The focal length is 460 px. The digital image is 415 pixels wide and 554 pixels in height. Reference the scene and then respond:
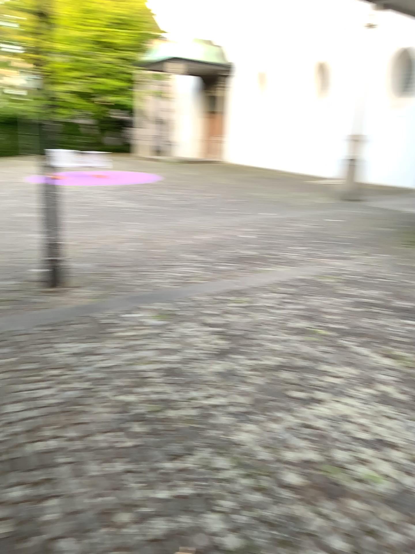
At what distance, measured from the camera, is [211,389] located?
2.79 meters

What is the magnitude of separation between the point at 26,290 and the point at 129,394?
93.9 inches

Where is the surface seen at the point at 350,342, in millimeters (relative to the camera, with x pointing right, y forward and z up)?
(1067, 3465, -500)

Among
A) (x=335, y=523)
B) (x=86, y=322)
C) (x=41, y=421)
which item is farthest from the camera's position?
(x=86, y=322)

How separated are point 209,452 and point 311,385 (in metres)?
0.91

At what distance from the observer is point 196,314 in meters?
3.98

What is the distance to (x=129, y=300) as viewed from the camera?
14.0 ft

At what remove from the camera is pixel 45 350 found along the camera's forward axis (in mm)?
3252

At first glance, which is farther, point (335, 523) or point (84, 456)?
point (84, 456)

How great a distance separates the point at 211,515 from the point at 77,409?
106cm

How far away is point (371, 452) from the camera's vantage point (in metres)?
2.22

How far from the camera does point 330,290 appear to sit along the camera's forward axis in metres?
4.59

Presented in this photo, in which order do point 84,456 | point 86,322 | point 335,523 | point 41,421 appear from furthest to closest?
point 86,322 > point 41,421 > point 84,456 > point 335,523

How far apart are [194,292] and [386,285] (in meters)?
1.99

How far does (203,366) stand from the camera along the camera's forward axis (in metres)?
3.08

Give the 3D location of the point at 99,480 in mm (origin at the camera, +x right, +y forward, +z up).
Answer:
(-478, 2021, -899)

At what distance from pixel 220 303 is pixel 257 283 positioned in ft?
2.22

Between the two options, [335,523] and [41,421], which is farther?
[41,421]

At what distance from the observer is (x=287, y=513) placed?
6.06 feet

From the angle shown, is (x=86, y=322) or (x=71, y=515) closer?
(x=71, y=515)

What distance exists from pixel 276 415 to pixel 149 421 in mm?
694

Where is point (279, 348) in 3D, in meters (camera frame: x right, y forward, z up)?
(0.51, 3.35, -0.53)

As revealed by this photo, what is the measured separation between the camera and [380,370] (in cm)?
304
